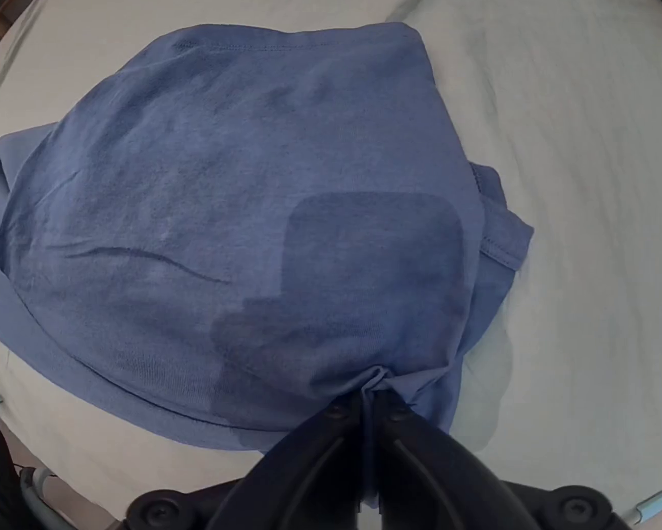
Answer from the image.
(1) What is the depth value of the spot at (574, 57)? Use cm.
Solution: Approximately 11.7 centimeters.
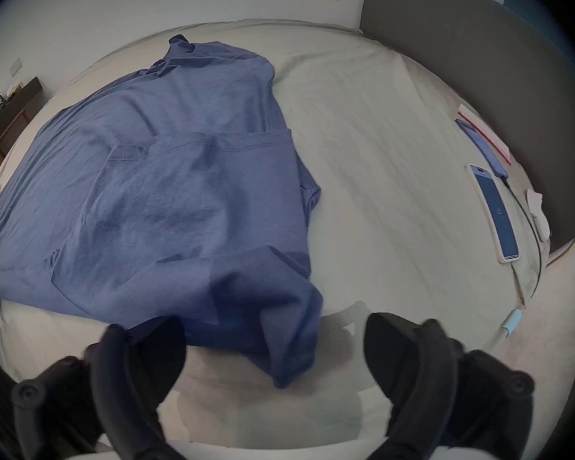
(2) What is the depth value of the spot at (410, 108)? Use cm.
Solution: Approximately 24.8 centimeters.
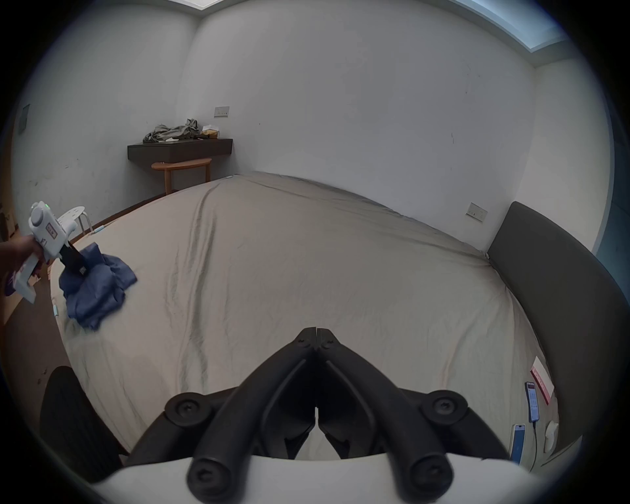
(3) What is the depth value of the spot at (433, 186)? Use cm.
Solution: Approximately 105.7 centimeters.
